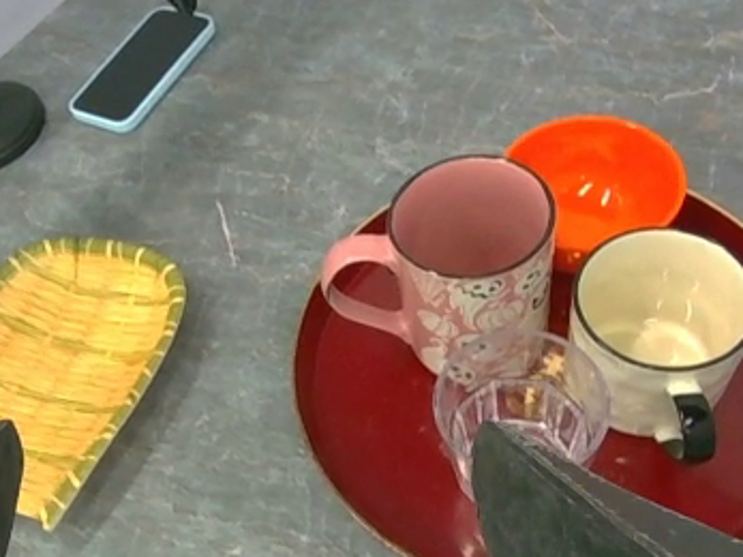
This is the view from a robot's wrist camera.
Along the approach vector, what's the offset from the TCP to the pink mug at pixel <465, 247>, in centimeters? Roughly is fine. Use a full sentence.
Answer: The forward distance from the fingertips along the gripper's pointing direction to the pink mug at pixel <465, 247> is 24cm.
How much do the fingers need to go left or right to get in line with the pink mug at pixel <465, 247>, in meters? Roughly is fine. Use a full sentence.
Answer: Measured left/right from the fingertips, the pink mug at pixel <465, 247> sits 0.12m to the right.
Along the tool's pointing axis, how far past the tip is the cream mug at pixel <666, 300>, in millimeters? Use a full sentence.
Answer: The axial distance from the jaws to the cream mug at pixel <666, 300> is 231mm.
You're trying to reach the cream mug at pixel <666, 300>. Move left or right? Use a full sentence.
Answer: The cream mug at pixel <666, 300> is positioned to the gripper's right.
